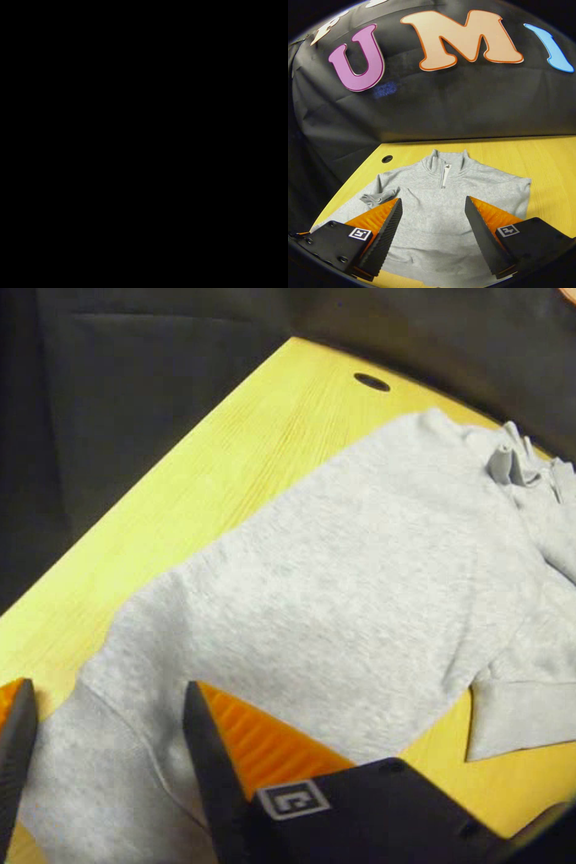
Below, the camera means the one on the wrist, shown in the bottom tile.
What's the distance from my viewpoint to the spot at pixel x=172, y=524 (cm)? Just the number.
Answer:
20.6
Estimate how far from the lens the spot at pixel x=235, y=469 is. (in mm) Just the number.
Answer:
261
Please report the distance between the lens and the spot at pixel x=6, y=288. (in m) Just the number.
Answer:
0.271
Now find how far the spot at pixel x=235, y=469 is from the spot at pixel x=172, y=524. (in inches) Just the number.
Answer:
3.2
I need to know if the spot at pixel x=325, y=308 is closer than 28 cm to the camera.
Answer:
No
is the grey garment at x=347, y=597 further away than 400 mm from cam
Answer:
No
